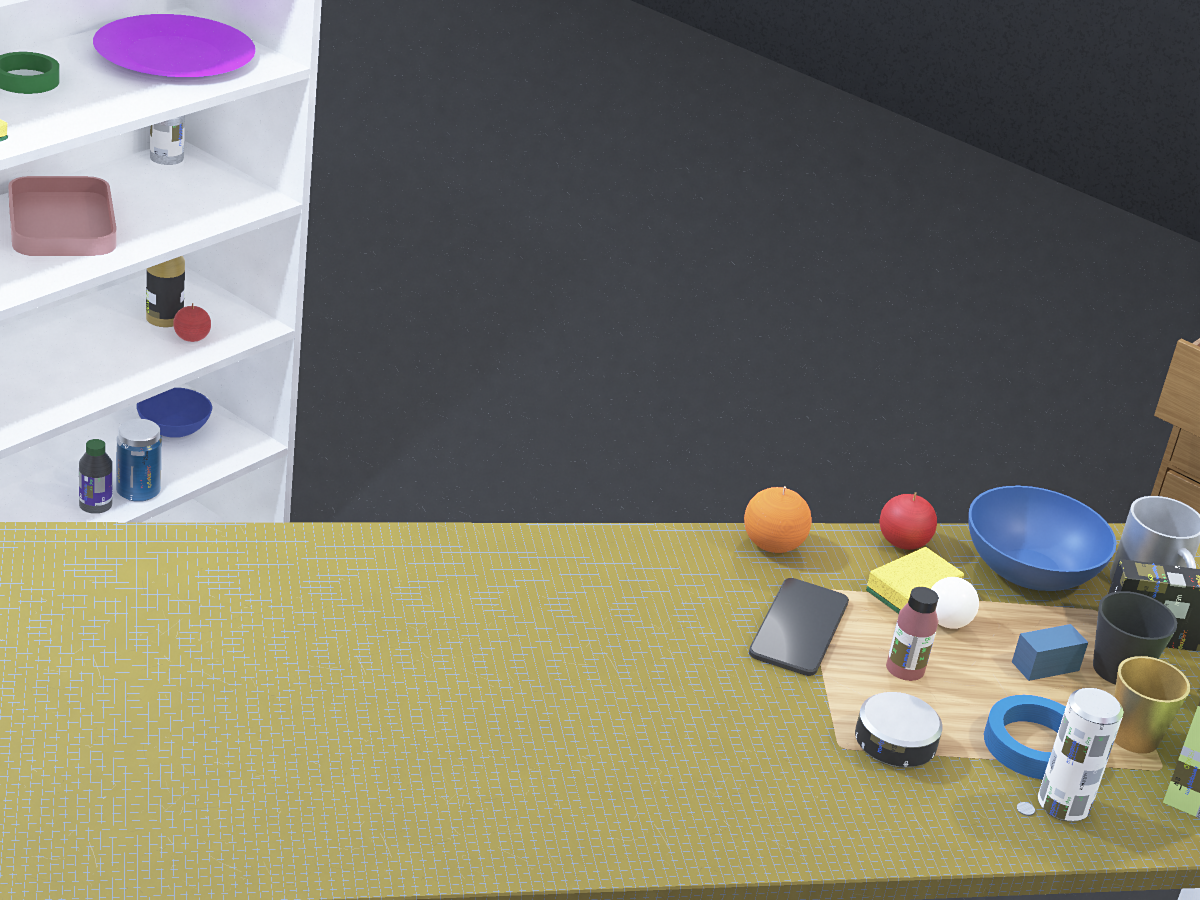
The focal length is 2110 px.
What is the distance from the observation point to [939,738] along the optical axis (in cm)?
213.3

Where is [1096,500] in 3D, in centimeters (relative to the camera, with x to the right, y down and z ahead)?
(99.8, 10.1, 424.0)

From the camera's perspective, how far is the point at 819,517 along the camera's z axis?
4.06 metres

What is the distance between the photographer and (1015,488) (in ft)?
8.19

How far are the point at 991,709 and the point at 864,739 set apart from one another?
0.15m

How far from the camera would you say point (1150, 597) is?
2.31 meters

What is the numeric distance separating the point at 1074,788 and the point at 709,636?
0.42 m

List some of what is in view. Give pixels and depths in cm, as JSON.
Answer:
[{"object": "bottle", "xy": [914, 635], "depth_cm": 222.0}, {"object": "can", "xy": [1080, 754], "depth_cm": 204.3}]

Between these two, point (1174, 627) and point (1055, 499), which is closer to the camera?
point (1174, 627)

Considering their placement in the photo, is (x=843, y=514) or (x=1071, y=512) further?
(x=843, y=514)

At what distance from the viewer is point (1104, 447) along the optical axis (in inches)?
174.08

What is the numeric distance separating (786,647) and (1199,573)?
0.48m

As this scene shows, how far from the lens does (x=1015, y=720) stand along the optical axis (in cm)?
221.4

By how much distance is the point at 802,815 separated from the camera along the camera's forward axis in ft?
6.73

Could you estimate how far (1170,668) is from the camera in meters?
2.20

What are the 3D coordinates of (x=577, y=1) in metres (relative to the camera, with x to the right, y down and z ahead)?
(-0.066, -1.319, 6.208)

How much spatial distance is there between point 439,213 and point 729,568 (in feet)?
8.83

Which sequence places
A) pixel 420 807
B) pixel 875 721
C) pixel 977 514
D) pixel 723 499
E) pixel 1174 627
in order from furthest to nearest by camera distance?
pixel 723 499 > pixel 977 514 > pixel 1174 627 > pixel 875 721 > pixel 420 807
